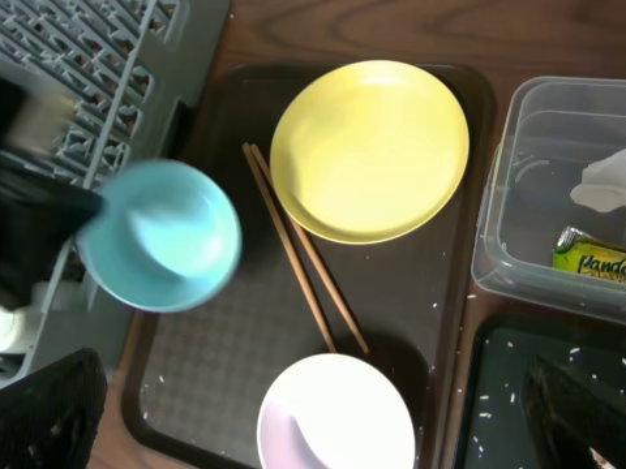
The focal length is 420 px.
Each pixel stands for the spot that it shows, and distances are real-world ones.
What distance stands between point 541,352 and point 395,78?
0.903 feet

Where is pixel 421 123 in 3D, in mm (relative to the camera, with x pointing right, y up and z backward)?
(103, 106, -401)

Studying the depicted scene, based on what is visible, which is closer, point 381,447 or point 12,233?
point 12,233

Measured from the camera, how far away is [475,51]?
409mm

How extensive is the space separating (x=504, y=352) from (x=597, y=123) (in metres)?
0.186

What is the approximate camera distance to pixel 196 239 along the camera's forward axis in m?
0.351

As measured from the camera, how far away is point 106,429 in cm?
42.2

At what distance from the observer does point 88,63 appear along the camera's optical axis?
1.779ft

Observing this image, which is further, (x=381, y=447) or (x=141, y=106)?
(x=141, y=106)

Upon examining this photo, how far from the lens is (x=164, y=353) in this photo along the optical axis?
1.384 feet

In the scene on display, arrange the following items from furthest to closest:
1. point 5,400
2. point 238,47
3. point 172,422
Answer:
point 238,47 > point 172,422 > point 5,400

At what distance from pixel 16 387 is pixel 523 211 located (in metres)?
0.364

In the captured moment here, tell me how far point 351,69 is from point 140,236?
10.10 inches

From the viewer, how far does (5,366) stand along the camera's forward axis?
38.4 cm

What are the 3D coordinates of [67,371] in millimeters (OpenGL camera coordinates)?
(-50, -28, -86)

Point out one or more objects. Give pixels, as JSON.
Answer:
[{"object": "clear tub", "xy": [506, 207]}]

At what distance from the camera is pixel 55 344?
0.370 meters

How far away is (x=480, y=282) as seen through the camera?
0.350 meters
